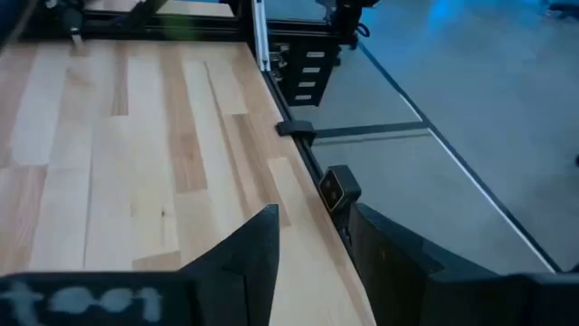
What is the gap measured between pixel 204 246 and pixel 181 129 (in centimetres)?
19.0

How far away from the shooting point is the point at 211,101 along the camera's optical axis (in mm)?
483

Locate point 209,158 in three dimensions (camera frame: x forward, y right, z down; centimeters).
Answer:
(40.5, -11.3, -0.9)

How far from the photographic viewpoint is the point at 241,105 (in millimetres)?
494

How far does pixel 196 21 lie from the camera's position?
61.2 centimetres

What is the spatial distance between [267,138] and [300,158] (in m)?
0.062

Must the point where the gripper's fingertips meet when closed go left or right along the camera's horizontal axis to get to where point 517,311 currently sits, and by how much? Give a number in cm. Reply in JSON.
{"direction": "right", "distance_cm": 1.9}

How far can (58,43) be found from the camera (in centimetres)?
50.0

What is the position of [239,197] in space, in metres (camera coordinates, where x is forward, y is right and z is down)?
(0.374, -0.066, 0.041)

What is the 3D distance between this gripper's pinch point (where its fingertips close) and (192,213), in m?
0.272

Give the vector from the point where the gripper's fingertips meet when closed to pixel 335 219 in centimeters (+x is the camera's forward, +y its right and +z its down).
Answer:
(26.9, 4.6, 5.0)

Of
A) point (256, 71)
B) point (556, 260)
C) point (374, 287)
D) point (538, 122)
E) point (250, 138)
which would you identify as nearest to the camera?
point (374, 287)

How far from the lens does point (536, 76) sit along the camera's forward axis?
3025 mm

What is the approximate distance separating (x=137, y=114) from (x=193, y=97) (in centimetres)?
9.1

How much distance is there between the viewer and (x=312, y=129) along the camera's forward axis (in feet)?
1.564

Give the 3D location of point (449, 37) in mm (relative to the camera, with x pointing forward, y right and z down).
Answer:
(3260, 1773, -1438)

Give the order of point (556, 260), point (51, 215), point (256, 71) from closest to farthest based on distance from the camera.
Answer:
1. point (51, 215)
2. point (256, 71)
3. point (556, 260)

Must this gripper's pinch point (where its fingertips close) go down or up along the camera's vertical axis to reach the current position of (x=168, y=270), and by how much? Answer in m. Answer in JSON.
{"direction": "down", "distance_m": 0.088}

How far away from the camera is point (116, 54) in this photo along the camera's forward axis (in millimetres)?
513

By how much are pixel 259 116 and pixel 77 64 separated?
310 mm

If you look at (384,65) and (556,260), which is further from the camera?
(384,65)

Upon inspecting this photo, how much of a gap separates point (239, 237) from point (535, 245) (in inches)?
78.73

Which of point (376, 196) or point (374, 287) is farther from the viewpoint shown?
point (376, 196)

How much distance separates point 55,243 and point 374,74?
95.30 inches

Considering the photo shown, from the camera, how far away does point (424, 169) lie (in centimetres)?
175.9

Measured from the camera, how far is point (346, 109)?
6.547 feet
